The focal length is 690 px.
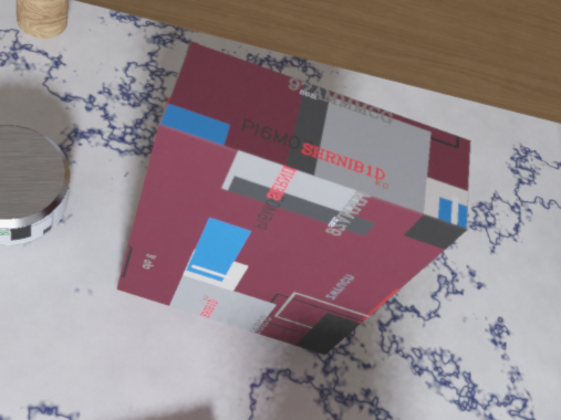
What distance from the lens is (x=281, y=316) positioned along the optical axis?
18.67 inches

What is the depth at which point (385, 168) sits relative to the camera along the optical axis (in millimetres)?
353

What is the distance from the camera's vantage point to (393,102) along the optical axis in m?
0.67

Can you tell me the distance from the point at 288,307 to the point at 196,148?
16.4cm

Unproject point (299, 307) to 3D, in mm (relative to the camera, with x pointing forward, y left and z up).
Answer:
(458, -12, -64)

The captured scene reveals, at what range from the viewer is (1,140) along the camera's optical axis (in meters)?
0.48

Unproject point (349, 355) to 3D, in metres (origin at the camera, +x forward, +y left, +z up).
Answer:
(0.521, -0.051, -0.108)

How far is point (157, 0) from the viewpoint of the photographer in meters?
1.90

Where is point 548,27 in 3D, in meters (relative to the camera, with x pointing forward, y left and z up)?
(2.359, -0.890, 0.610)

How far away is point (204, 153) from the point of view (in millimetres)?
336

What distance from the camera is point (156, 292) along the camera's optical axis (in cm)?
48.1

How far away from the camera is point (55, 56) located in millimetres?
574

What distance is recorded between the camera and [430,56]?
2114mm
